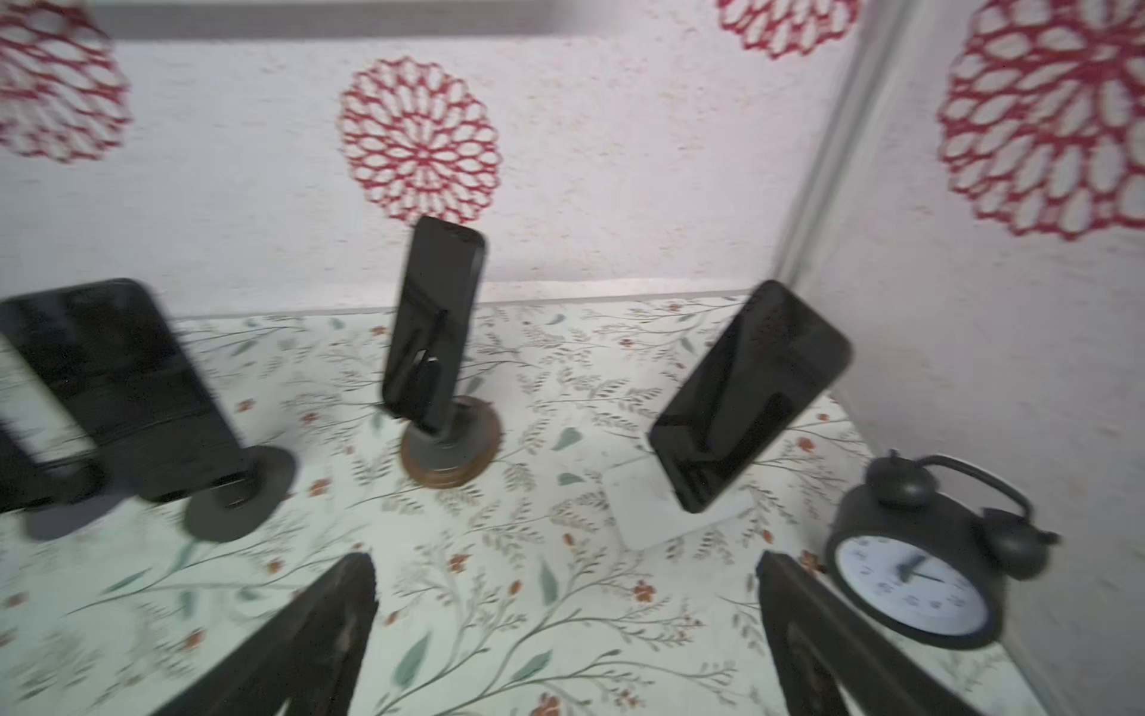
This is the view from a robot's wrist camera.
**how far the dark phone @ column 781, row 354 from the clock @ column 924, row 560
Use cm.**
14 cm

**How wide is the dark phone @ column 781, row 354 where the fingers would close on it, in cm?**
7 cm

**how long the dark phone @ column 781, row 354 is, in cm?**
14 cm

